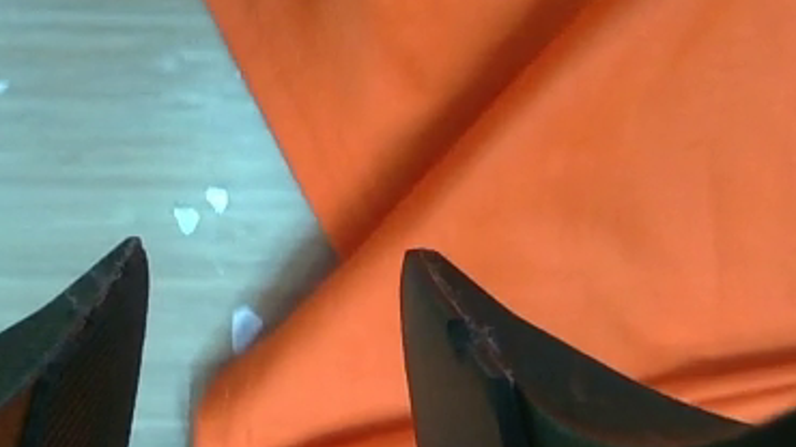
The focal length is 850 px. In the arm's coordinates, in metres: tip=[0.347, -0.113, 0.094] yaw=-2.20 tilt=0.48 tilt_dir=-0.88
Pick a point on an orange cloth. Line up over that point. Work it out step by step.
Orange cloth: at (601, 13)
Spot straight below the gripper: (243, 106)
Gap right in the picture ≈ 0.085 m
Gap up in the picture ≈ 0.026 m
Picture right, in the arm's axes = (cos(yaw), sin(yaw)) = (cos(-2.20), sin(-2.20)) = (-0.589, -0.808)
Picture up, in the arm's axes = (-sin(yaw), cos(yaw)) = (0.808, -0.589)
Move = gap right · picture right + gap up · picture up = 0.085 · (-0.589, -0.808) + 0.026 · (0.808, -0.589) = (-0.029, -0.084) m
Goal = tip + move = (0.347, -0.113) + (-0.029, -0.084) = (0.318, -0.197) m
Distance to move = √((-0.029)² + (-0.084)²) = 0.089 m
Lined up already (within 0.02 m)? 0.089 ≥ 0.02, so no
